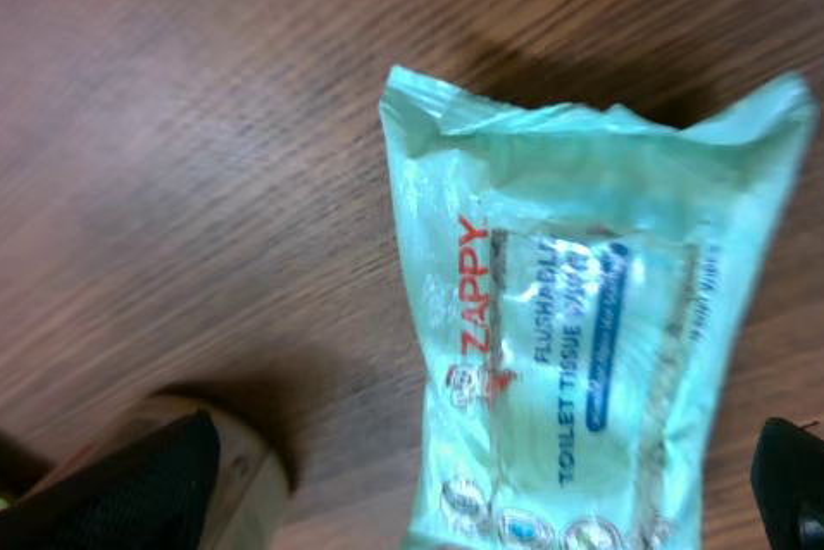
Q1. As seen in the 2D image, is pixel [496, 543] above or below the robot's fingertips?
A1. Below

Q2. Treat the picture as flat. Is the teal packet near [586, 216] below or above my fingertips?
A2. Above

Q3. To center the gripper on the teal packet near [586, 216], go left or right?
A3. Right

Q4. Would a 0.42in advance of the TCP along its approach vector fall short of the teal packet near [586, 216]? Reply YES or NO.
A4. YES

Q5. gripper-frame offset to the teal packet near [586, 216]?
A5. Right 0.8in, up 1.2in and forward 1.0in

